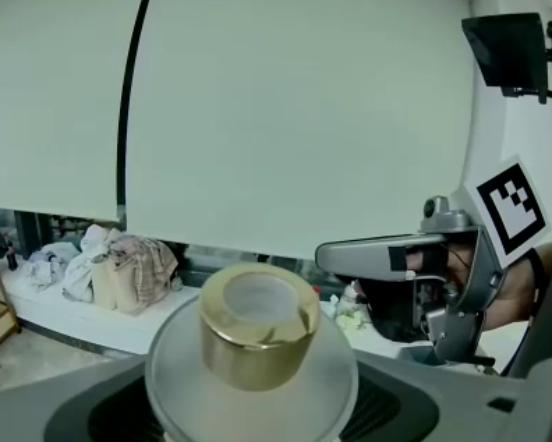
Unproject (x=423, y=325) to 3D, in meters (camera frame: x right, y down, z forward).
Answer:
(0.151, 0.099, 0.176)

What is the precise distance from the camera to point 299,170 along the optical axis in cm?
92.9

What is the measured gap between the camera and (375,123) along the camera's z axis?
92.1 cm

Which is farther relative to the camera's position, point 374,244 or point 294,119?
point 294,119

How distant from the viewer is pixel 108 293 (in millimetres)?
706

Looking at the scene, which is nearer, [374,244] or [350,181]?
[374,244]

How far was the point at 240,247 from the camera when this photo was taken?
97.6 centimetres

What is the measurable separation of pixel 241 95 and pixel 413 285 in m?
0.907

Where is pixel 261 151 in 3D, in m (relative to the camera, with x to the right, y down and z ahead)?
(-0.059, -0.298, 0.889)

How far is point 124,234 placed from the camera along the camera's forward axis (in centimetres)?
85.0

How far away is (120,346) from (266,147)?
4.059ft

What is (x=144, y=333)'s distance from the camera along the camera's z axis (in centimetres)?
80.0

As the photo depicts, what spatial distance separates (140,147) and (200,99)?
0.331 metres

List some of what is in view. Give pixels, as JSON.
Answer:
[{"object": "gold collar", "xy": [254, 331]}]

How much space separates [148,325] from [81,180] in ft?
2.555

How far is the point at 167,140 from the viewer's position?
0.822 meters

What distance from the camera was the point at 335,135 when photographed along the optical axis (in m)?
0.913

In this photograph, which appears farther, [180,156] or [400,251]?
[180,156]
